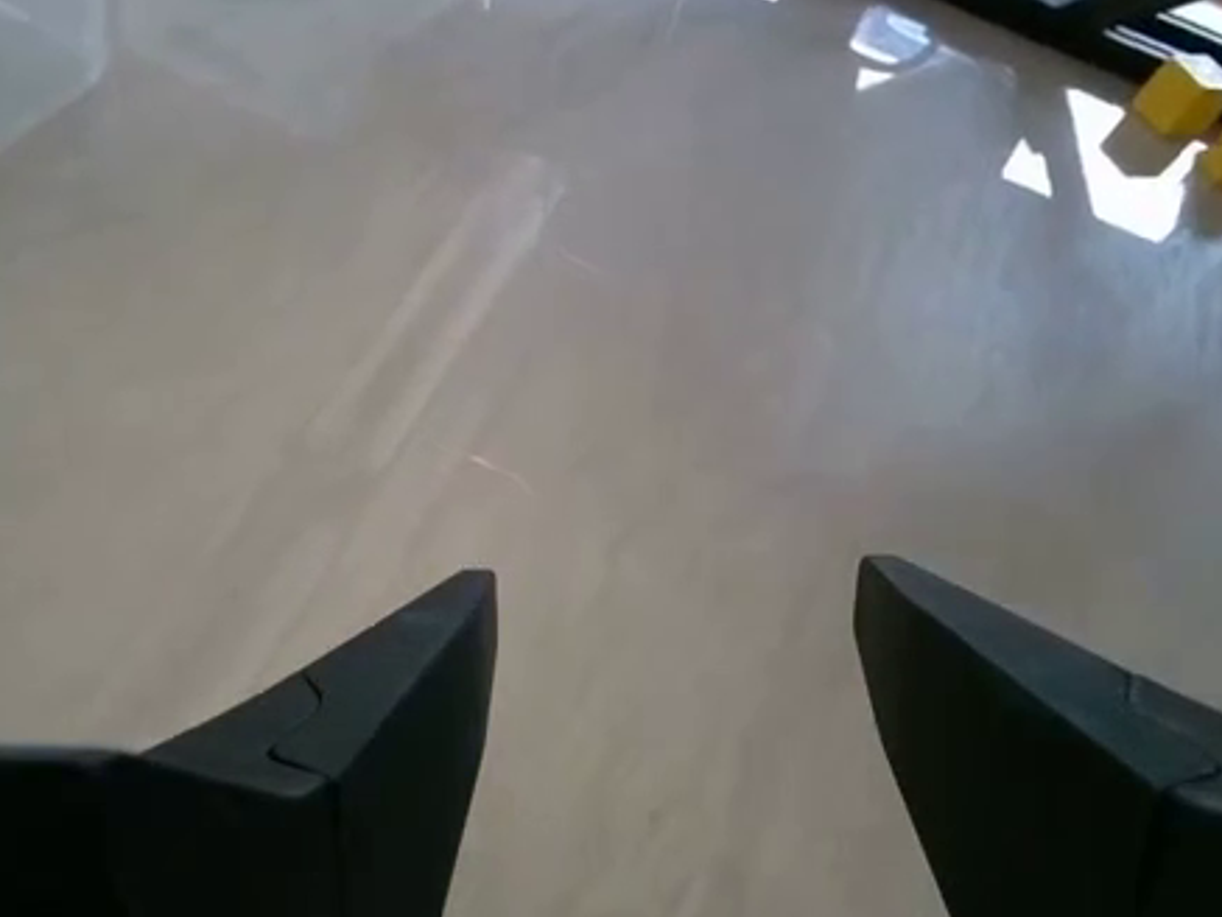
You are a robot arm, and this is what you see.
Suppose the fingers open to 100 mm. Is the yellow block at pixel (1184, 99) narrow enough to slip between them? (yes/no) yes
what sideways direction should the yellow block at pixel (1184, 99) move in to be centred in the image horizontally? left
